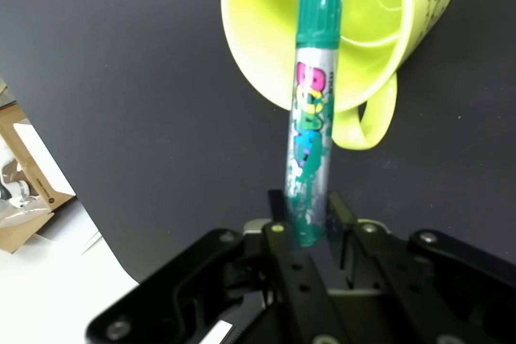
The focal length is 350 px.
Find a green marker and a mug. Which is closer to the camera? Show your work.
Green marker: at (318, 36), depth ~ 14.1 cm
Mug: at (386, 24), depth ~ 21.4 cm
Depths: 14.1 < 21.4
Closer to the camera: green marker
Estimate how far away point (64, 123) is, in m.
0.581
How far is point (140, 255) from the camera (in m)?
0.708
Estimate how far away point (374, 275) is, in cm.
10.2
